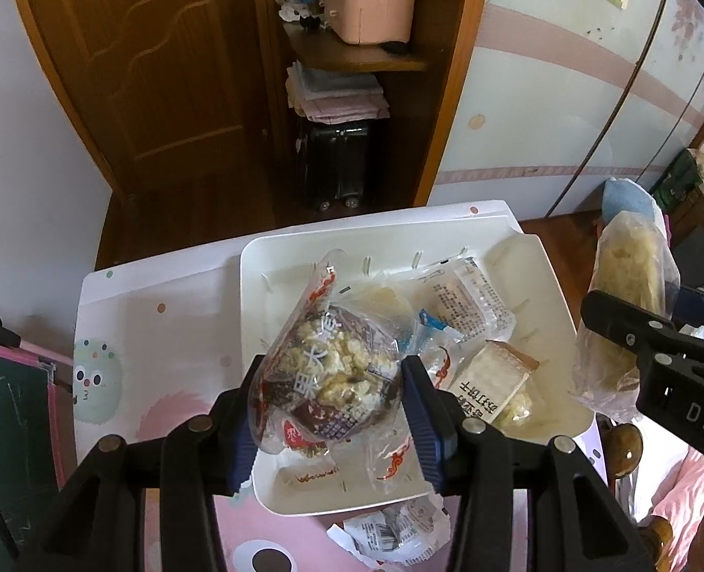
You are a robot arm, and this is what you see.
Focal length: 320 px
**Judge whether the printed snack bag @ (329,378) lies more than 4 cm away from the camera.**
Yes

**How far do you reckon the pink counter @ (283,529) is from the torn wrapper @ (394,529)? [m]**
About 0.117 m.

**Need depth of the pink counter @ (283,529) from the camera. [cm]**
About 24.8 cm from the camera.

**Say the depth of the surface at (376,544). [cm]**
Its depth is about 20.0 cm.

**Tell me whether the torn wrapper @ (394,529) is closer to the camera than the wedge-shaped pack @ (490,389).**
Yes

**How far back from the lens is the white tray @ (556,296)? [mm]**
About 288 mm from the camera.

